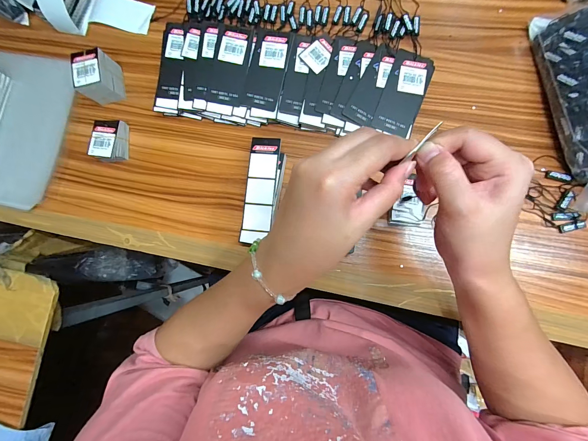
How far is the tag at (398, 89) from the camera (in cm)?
35.7
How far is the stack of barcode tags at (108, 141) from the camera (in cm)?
38.7
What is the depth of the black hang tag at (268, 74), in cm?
37.1
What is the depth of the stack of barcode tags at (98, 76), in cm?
38.7
